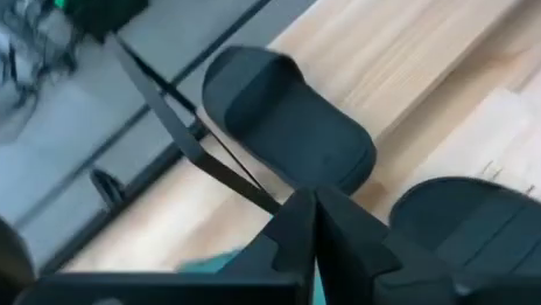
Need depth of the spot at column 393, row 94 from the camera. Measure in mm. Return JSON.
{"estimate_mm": 354}
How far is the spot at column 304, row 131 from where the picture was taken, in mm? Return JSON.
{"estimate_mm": 335}
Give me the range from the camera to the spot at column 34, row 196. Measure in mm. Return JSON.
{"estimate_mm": 2107}
